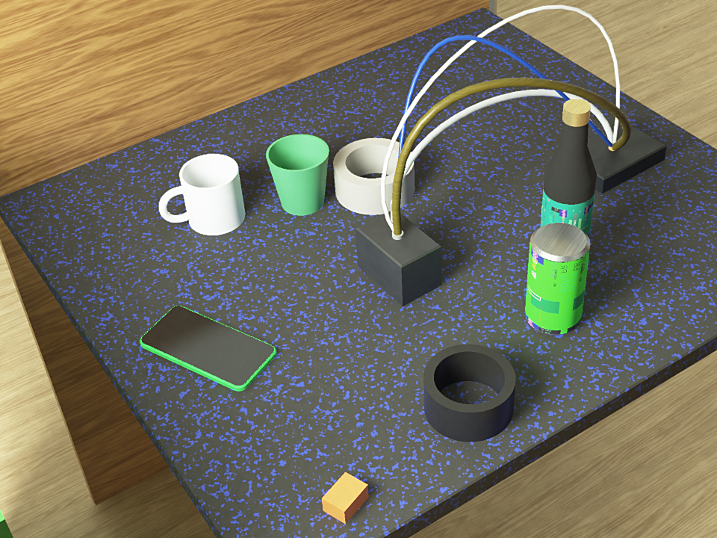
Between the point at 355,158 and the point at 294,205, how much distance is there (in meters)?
0.116

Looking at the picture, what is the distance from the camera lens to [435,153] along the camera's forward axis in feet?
5.070

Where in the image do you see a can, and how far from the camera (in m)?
(556,278), 1.202 m

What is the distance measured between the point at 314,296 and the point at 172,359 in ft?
0.634

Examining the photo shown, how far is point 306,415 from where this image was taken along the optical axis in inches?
47.05

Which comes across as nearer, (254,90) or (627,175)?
(627,175)

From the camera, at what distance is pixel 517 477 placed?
78.14 inches

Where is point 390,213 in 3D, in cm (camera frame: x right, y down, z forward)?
(3.9, -6.9, 134.4)

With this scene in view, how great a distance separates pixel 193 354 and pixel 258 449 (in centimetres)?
16.0

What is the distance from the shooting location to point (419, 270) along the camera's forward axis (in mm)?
1295

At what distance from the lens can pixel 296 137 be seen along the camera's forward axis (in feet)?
4.767

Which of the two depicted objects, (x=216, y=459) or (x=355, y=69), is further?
(x=355, y=69)

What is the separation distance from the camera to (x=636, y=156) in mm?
1471

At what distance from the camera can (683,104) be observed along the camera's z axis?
112.02 inches

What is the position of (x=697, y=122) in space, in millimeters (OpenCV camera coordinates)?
(870, -377, 2785)

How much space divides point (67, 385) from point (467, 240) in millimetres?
767

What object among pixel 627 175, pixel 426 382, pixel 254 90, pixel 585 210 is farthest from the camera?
pixel 254 90

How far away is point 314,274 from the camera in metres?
1.367
